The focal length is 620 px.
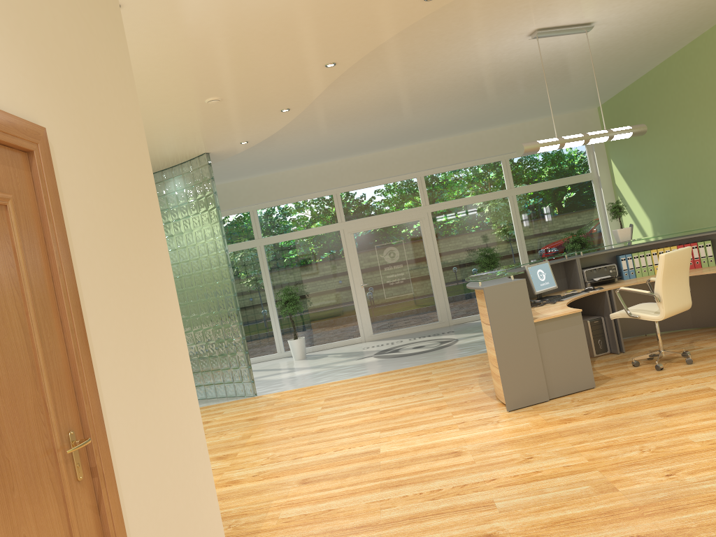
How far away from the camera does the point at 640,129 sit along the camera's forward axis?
6.61 meters

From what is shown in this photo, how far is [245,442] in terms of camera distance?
5991mm

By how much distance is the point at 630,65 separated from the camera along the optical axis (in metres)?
8.77

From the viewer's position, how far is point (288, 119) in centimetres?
747

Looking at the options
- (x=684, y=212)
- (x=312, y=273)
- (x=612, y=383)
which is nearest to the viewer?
(x=612, y=383)

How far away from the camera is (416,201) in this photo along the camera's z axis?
11870 mm

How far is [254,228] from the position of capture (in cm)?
1196

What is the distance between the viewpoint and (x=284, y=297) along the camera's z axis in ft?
36.7

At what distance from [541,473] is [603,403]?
4.80 feet

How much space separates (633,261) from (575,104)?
15.6 ft

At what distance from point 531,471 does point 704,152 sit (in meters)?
6.39

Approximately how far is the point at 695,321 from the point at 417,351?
3.85 m

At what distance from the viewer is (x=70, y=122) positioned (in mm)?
2313

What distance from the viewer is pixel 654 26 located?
7141 millimetres

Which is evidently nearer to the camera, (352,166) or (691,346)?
(691,346)

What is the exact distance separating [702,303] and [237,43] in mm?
5767

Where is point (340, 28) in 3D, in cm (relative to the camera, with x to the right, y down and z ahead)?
(-14, -192, 495)

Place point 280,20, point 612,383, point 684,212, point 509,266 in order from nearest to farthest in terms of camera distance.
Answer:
point 280,20, point 612,383, point 509,266, point 684,212

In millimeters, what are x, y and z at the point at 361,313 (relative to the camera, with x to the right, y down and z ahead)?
(74, 866, 11906)

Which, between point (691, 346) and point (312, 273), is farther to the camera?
point (312, 273)

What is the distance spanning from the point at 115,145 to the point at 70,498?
1506mm

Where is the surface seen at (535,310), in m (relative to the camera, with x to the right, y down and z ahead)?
(1.70, 0.41, 5.95)

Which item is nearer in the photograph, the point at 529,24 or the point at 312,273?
the point at 529,24
